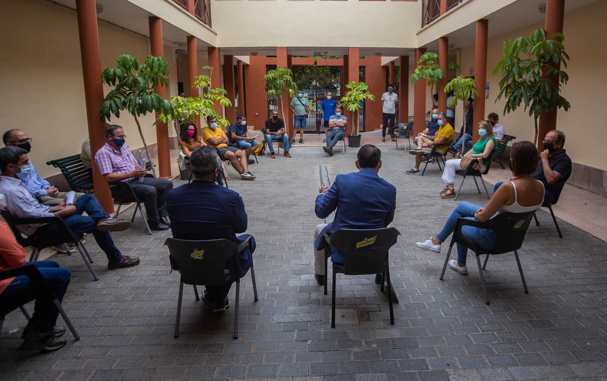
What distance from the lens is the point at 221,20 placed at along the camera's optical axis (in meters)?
14.8

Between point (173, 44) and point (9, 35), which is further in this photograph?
point (173, 44)

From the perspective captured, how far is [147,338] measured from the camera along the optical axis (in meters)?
3.37

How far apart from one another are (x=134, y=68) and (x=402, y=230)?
456 cm

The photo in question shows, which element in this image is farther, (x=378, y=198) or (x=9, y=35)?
(x=9, y=35)

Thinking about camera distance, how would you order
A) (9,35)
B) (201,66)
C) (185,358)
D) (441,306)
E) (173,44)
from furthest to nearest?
(201,66) → (173,44) → (9,35) → (441,306) → (185,358)

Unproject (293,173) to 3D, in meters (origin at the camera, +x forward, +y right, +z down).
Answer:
(10.51, -0.23, -0.38)

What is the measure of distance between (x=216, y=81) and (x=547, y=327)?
13753 millimetres

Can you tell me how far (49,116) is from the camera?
8.09 metres

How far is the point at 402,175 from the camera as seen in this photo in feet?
32.9

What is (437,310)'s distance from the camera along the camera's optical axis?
3.75m

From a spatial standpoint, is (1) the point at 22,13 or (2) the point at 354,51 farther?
(2) the point at 354,51

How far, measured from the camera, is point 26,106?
7.47 m

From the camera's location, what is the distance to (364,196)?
3547 mm

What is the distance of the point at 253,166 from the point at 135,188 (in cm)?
574

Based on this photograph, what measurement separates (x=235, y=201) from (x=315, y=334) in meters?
1.16

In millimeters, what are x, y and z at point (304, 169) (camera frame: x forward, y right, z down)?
(11102, 19, -507)

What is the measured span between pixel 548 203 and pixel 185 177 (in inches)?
267

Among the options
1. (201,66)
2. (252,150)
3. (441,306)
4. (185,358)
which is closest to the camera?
(185,358)

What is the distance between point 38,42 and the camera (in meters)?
7.78

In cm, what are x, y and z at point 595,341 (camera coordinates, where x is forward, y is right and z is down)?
(323, 208, 107)

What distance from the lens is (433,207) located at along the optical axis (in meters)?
7.17

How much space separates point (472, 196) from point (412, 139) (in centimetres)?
974
